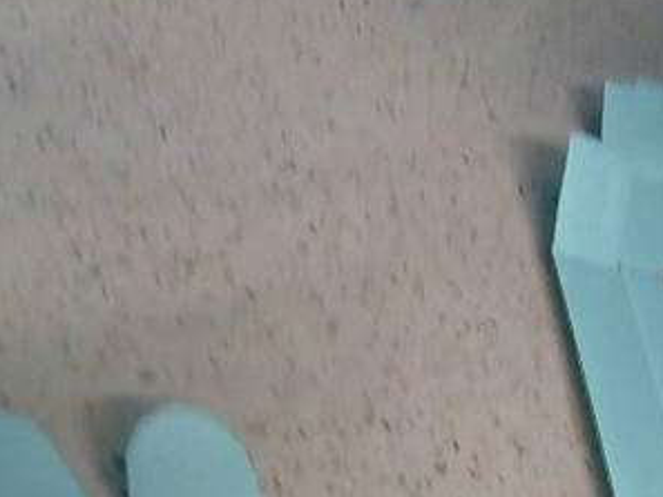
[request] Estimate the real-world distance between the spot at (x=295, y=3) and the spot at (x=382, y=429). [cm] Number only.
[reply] 17.7
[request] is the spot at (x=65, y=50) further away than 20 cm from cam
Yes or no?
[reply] yes
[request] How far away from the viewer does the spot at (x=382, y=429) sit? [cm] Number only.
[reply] 26.0
